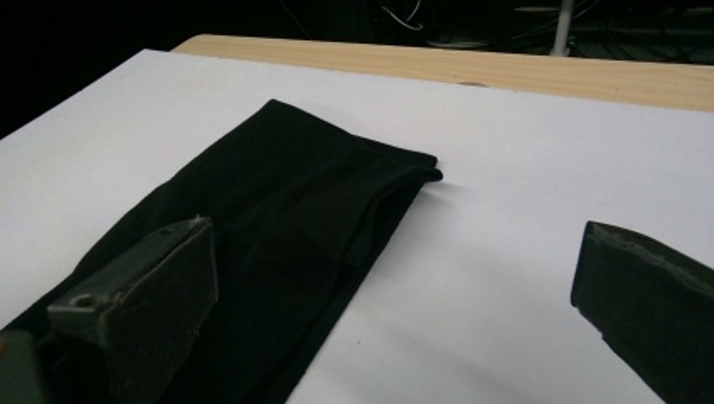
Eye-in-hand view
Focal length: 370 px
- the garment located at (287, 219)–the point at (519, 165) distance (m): 0.162
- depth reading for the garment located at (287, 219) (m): 0.228
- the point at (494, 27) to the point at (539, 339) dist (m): 1.704
